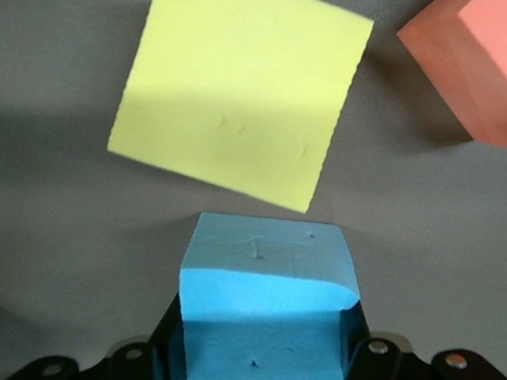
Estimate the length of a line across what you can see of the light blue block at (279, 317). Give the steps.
True size ~ 4.9 cm
Edge pixels: (182, 314), (338, 319)
Apparent size = sqrt((338 - 182)**2 + (319 - 314)**2) = 156 px
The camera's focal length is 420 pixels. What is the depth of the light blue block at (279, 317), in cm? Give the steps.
Depth = focal length * true size / apparent size = 420 * 4.9 / 156 = 13.2 cm
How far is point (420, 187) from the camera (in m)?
0.19
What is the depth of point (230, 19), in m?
0.12
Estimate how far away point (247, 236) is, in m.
0.15
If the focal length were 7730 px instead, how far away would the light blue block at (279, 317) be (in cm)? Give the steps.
Depth = focal length * true size / apparent size = 7730 * 4.9 / 156 = 242.8 cm
